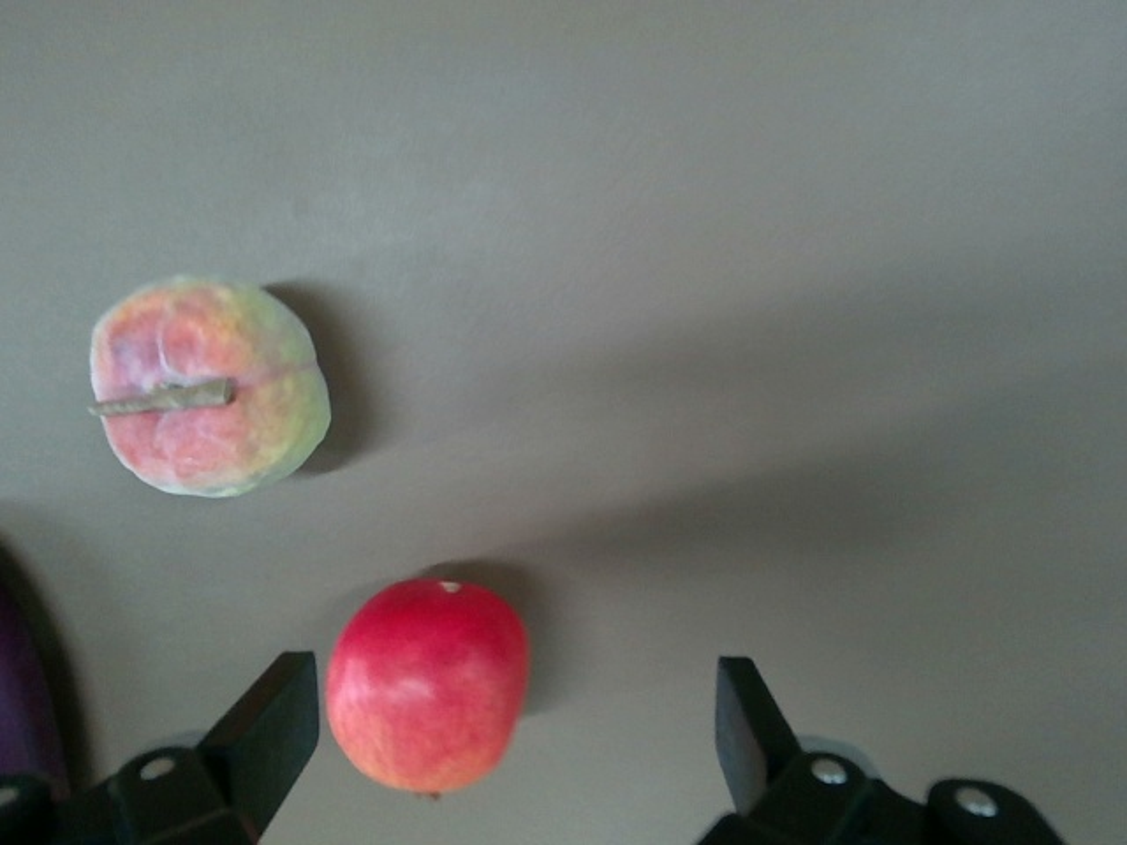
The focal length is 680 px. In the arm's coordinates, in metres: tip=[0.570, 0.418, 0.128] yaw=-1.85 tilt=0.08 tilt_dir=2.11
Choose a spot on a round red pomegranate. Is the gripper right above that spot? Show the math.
Round red pomegranate: pixel (428, 668)
Where the gripper would land: (555, 514)
Offset right in the picture ≈ -0.041 m
Offset up in the picture ≈ -0.035 m
Picture right, in the arm's axes = (cos(yaw), sin(yaw)) = (cos(-1.85), sin(-1.85)) = (-0.276, -0.961)
Picture up, in the arm's axes = (-sin(yaw), cos(yaw)) = (0.961, -0.276)
Move = offset right × picture right + offset up × picture up = -0.041 × (-0.276, -0.961) + (-0.035) × (0.961, -0.276) = (-0.022, 0.049) m
Target = tip + move = (0.570, 0.418) + (-0.022, 0.049) = (0.548, 0.467) m
Length of the move = √((-0.022)² + 0.049²) = 0.054 m
Lined up (within 0.02 m)? 0.054 ≥ 0.02, so no
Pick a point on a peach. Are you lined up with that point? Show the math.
Peach: pixel (185, 333)
Where the gripper would land: (555, 514)
Offset right in the picture ≈ -0.112 m
Offset up in the picture ≈ 0.080 m
Picture right, in the arm's axes = (cos(yaw), sin(yaw)) = (cos(-1.85), sin(-1.85)) = (-0.276, -0.961)
Picture up, in the arm's axes = (-sin(yaw), cos(yaw)) = (0.961, -0.276)
Move = offset right × picture right + offset up × picture up = -0.112 × (-0.276, -0.961) + 0.080 × (0.961, -0.276) = (0.108, 0.086) m
Target = tip + move = (0.570, 0.418) + (0.108, 0.086) = (0.678, 0.504) m
Length of the move = √(0.108² + 0.086²) = 0.138 m
Lined up (within 0.02 m)? 0.138 ≥ 0.02, so no
